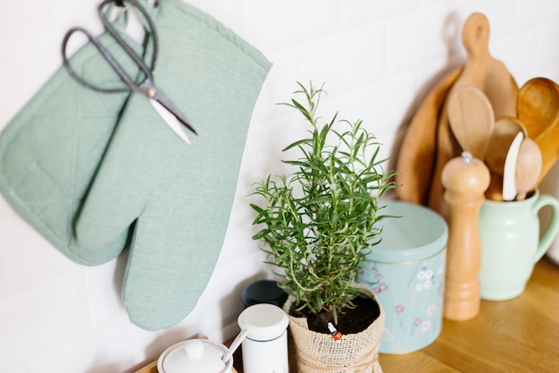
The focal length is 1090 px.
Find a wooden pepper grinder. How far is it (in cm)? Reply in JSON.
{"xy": [463, 233], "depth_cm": 139.1}
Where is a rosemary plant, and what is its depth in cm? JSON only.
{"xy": [324, 211], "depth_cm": 122.0}
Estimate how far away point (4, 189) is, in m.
1.072
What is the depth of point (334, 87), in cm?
135.4
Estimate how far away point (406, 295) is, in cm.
133.2
